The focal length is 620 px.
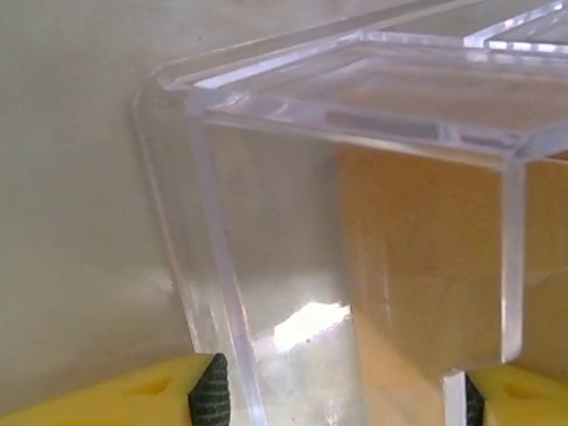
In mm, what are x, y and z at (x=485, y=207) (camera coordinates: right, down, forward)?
(23, -1, 69)

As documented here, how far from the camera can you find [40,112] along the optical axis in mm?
75

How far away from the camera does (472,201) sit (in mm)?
70

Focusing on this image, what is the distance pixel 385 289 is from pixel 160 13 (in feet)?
0.162

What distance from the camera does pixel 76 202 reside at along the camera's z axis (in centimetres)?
8.1

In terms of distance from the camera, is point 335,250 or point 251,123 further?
point 335,250

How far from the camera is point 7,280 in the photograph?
80mm

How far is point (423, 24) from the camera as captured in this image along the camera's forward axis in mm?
98

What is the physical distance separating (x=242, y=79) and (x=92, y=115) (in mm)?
21

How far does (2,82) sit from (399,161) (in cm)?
4.8

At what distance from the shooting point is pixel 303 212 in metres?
0.099

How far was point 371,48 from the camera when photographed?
93 millimetres

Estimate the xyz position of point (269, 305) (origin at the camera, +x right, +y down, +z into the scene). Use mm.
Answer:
(-2, 15, 103)

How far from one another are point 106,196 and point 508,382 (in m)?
0.057

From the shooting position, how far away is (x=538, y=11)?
0.357ft

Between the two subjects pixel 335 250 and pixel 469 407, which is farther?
pixel 335 250

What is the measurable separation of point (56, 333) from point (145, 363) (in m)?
0.015

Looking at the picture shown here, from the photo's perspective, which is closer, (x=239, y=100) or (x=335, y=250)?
(x=239, y=100)

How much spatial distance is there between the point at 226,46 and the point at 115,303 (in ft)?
0.126

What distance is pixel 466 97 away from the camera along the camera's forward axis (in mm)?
68

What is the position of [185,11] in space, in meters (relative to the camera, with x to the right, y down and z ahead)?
(-0.013, -0.026, 0.079)
